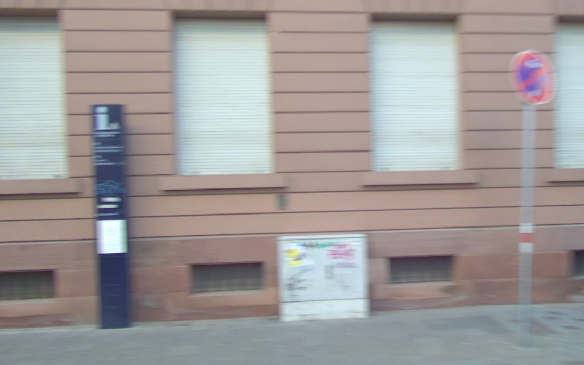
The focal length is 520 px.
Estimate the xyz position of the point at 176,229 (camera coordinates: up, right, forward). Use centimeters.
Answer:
(-62, -150, 717)

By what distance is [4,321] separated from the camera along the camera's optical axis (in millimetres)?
7314

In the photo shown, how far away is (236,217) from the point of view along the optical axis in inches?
281

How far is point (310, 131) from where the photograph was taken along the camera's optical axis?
716 cm

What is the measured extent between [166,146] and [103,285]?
189cm

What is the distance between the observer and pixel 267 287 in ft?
23.0

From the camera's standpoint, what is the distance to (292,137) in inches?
282

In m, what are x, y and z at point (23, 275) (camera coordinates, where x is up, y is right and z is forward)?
(-1.22, -3.52, 7.41)

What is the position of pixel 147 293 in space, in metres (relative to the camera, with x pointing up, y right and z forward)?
(-1.42, -1.87, 7.09)

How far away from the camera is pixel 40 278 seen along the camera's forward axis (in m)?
7.41

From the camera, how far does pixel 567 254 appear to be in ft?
22.5

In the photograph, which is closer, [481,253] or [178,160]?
[481,253]

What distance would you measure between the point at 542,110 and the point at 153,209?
552 centimetres

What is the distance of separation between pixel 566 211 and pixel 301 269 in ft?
12.7

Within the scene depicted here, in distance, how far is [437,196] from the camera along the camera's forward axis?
7.06 meters

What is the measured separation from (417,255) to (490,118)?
84.8 inches

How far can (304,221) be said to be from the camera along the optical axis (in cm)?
711

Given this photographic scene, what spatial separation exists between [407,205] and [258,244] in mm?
2100

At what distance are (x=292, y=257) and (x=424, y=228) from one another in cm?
189
